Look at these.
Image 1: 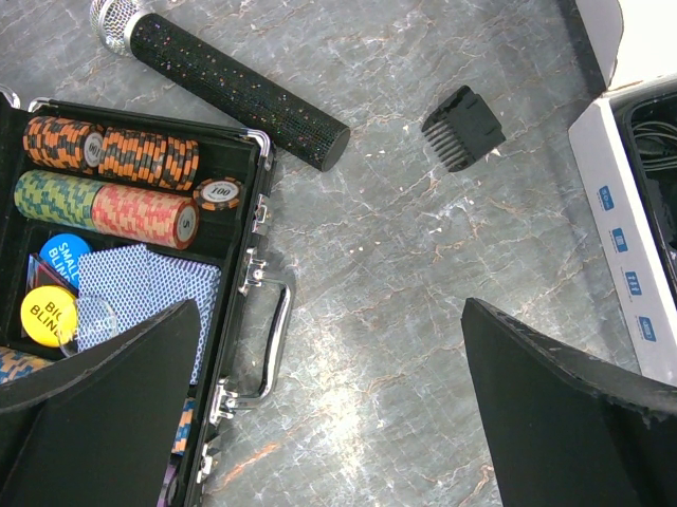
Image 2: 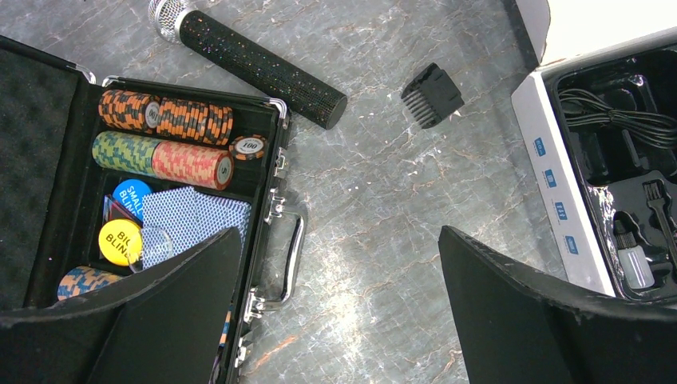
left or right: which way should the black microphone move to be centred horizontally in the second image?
right

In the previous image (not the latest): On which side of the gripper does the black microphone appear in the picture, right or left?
left

